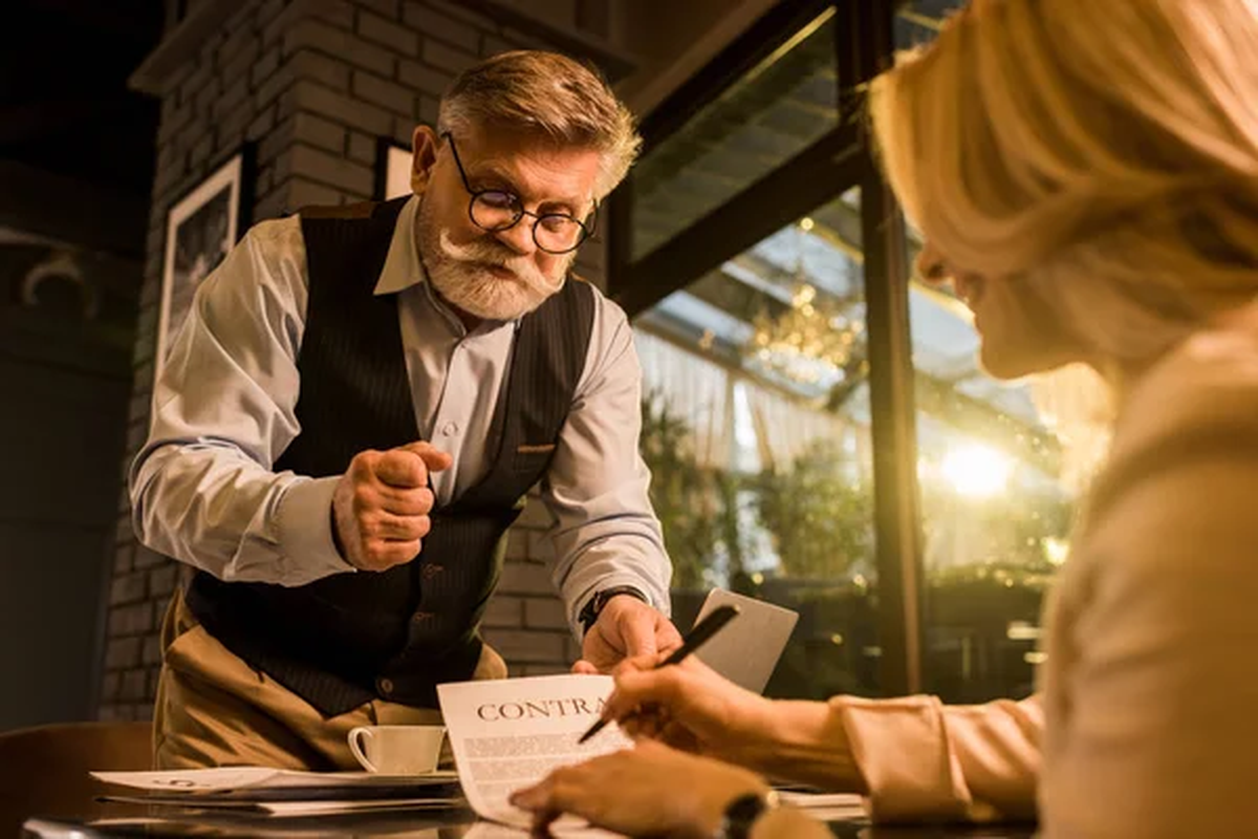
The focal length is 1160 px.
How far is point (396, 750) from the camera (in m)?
1.089
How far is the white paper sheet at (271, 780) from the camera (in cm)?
87.9
